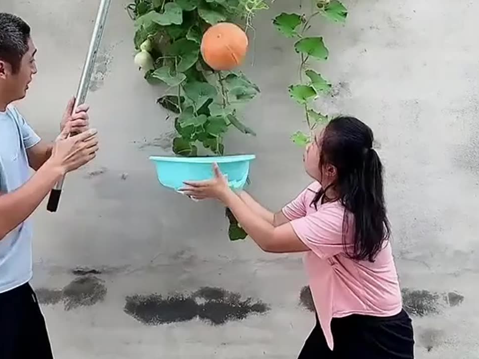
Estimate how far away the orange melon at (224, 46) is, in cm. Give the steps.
Edge pixels: (200, 44), (248, 44)
Real size ≈ 10.9 cm
Apparent size = 248 - 200 = 48 px
Focal length ≈ 650 px
Distance = focal length × real size / apparent size = 650 × 10.9 / 48 = 147.6 cm
